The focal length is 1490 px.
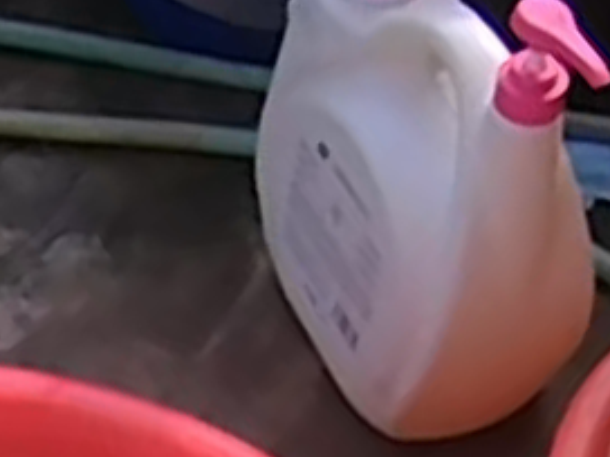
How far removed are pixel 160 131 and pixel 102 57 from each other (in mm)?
89

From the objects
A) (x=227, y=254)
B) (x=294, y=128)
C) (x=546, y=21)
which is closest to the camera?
(x=546, y=21)

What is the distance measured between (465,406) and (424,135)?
169 mm

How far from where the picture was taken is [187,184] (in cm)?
105.8

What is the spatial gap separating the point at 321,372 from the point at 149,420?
10.72 inches

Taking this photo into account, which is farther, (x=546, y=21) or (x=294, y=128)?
(x=294, y=128)

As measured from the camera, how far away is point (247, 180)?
1043mm

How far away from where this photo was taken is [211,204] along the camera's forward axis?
1045 millimetres

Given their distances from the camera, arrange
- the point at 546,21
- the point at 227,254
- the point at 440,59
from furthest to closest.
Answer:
1. the point at 227,254
2. the point at 440,59
3. the point at 546,21

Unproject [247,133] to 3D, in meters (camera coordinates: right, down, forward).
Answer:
(-0.040, -0.067, 1.037)

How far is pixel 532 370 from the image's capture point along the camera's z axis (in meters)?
0.869

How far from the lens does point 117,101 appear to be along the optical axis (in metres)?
1.098

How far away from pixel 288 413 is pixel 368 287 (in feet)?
0.372

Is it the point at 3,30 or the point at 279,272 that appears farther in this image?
the point at 3,30

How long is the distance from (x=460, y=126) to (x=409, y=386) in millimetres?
159

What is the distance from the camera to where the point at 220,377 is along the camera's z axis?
947 millimetres

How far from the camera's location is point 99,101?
110.1cm

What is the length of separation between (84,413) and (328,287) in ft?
0.825

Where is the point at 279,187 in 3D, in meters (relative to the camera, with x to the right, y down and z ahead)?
(-0.017, -0.027, 0.965)

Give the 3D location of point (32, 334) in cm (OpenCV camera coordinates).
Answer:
(-17.6, 6.9, 96.5)

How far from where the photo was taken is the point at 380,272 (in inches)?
33.49

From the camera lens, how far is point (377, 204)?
0.830 metres

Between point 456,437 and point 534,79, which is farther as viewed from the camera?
point 456,437
